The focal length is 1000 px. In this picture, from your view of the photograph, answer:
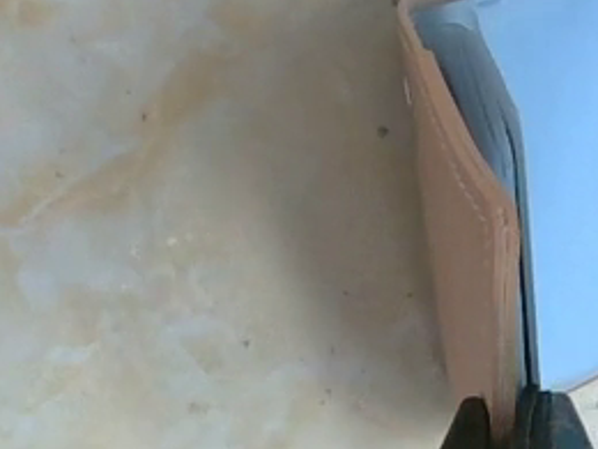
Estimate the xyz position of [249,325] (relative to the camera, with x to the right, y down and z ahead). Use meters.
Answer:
(-0.009, 0.021, 0.209)

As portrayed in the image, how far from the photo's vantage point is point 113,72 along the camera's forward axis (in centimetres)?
18.7

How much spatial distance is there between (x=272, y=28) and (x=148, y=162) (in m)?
0.033

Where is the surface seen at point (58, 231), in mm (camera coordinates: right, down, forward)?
(-42, 2, 194)

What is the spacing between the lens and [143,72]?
188 millimetres

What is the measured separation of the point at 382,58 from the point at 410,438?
8.8 centimetres

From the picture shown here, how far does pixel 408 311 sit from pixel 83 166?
7.3 cm

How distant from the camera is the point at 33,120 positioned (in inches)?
7.34

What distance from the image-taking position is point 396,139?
204 mm

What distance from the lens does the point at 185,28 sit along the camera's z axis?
0.615ft

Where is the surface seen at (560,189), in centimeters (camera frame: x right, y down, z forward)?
(5.5, -0.8, 20.7)

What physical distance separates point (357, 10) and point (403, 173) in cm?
3.5

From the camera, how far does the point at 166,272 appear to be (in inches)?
7.92

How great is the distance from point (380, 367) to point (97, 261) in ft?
0.211

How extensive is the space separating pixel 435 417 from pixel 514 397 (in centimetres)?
10.2

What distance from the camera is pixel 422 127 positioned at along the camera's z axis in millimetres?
186

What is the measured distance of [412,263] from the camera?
0.215 metres

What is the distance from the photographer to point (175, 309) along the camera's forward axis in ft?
0.670
